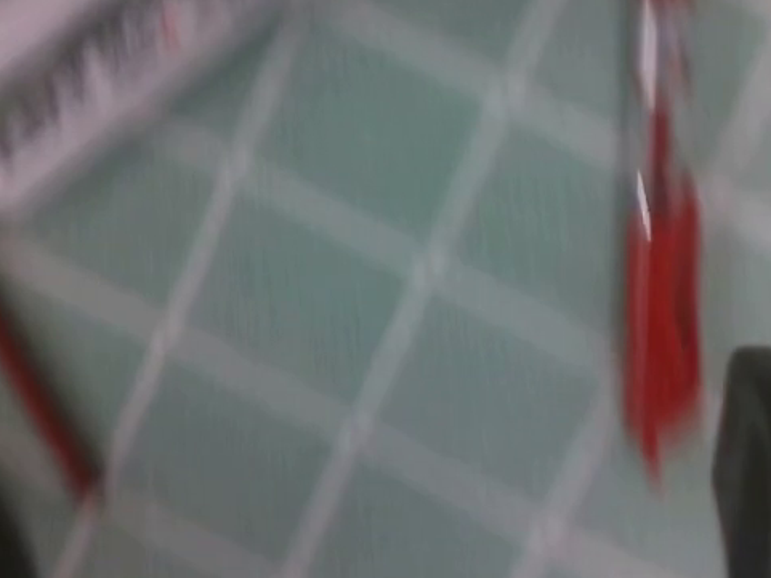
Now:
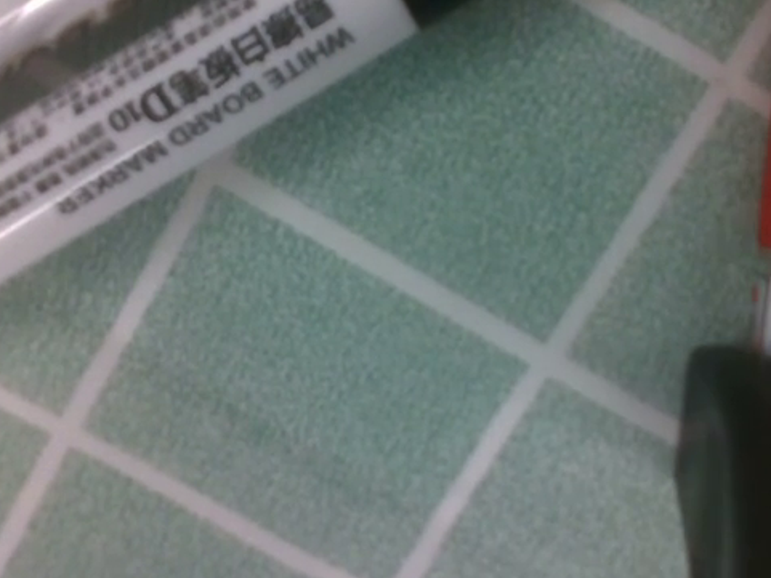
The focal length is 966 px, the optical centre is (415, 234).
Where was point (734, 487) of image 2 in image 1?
on the gripper
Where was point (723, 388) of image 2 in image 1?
on the gripper
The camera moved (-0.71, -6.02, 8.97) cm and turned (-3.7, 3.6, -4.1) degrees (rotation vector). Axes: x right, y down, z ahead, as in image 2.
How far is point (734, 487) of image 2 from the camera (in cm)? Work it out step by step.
Same point in image 1: it moves with the camera, so can't triangulate
Depth ≈ 8.3 cm
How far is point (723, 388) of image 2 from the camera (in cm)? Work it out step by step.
Same point in image 1: it moves with the camera, so can't triangulate
Depth ≈ 10.1 cm
